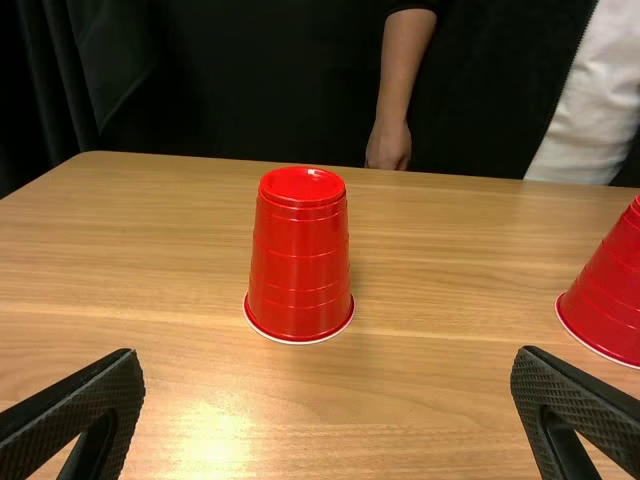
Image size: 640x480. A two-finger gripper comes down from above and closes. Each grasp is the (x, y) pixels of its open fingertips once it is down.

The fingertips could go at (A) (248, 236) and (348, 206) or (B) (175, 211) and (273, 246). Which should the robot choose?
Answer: A

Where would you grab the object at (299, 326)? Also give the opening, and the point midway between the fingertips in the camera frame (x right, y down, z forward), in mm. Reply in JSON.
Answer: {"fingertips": [[240, 223], [360, 227]], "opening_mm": 88, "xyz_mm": [-16, -9, 287]}

